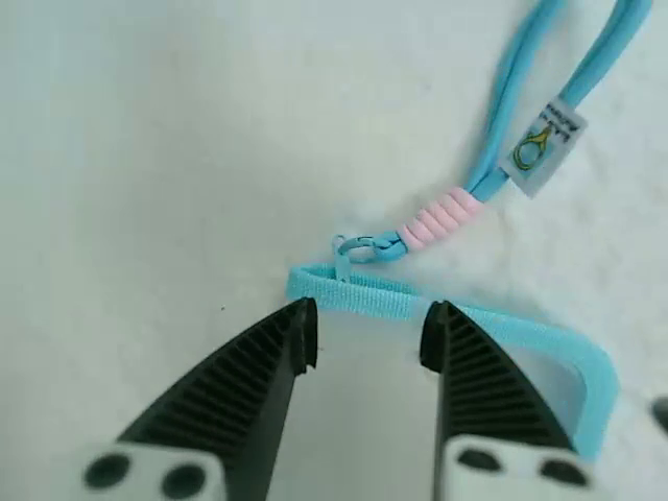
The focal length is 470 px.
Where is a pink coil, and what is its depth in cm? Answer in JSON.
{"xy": [436, 221], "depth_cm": 19.1}
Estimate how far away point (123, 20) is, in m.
0.23
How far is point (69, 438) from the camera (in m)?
0.26
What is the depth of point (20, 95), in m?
0.25
